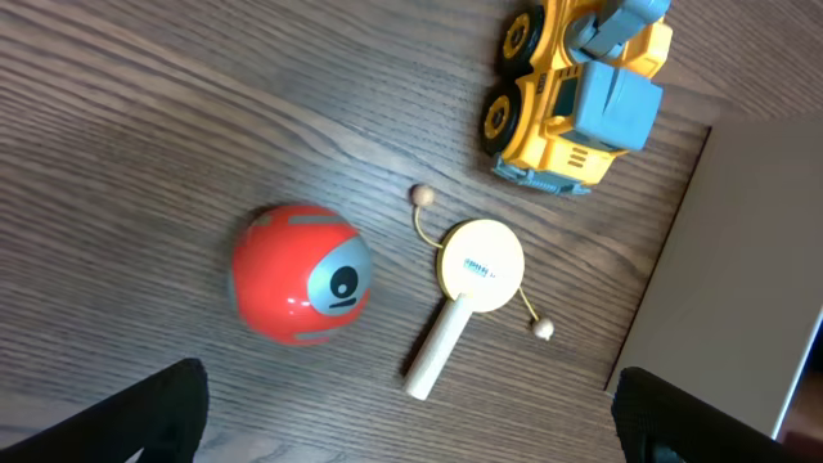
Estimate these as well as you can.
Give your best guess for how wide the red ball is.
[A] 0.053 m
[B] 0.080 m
A

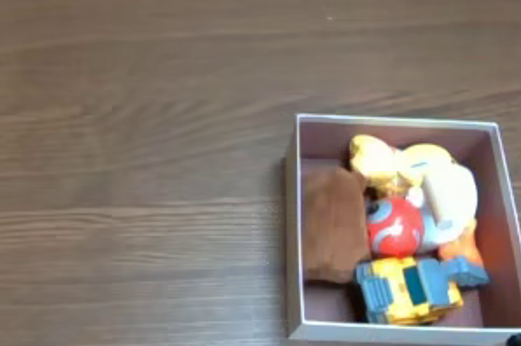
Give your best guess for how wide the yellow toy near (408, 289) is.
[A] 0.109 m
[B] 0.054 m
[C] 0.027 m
B

